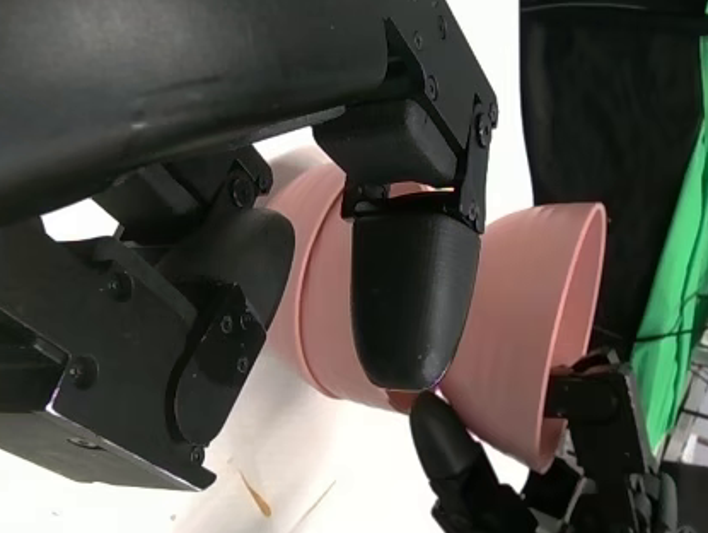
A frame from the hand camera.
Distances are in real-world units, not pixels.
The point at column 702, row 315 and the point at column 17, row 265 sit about 131.0 centimetres from each other.
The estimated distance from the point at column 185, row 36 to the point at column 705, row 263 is 119.0 centimetres.
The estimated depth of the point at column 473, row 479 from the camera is 27.4 centimetres.
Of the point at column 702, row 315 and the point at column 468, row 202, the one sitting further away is the point at column 702, row 315.
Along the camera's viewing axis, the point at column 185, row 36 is 6.6 centimetres out.
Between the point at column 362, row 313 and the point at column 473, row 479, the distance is 16.3 centimetres.
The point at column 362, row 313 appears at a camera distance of 13.8 centimetres.
